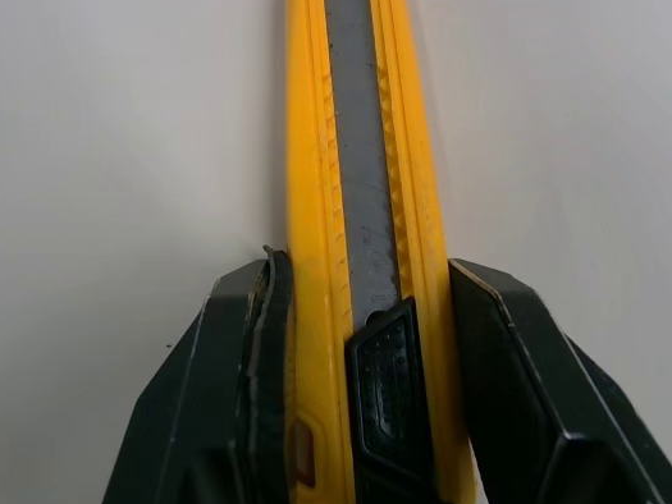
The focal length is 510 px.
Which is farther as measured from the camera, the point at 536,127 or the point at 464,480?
the point at 536,127

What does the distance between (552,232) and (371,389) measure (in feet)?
0.182

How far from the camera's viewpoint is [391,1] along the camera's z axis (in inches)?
4.50

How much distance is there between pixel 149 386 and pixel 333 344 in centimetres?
3.1

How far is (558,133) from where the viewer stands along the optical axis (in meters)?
0.115

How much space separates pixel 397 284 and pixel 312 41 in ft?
0.195

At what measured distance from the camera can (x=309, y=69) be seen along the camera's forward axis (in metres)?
0.109

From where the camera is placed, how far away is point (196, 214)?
0.115 m

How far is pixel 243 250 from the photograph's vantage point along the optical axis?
0.111 metres

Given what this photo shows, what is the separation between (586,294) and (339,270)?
53mm

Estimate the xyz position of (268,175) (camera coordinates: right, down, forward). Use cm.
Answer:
(-1.6, -1.8, 11.6)

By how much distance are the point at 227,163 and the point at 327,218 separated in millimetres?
36

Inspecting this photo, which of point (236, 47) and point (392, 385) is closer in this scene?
point (392, 385)

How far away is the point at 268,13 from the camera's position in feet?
0.433

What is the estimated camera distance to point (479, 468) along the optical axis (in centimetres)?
7.4

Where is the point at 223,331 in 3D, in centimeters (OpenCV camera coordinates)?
(-1.5, 1.1, 6.7)

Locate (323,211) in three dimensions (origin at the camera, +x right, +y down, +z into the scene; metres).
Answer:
(-0.002, -0.008, 0.095)

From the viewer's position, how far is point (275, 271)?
8.7 centimetres

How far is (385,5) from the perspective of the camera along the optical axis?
0.374 feet

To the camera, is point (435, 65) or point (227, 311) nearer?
point (227, 311)

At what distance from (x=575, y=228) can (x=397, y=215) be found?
0.138ft
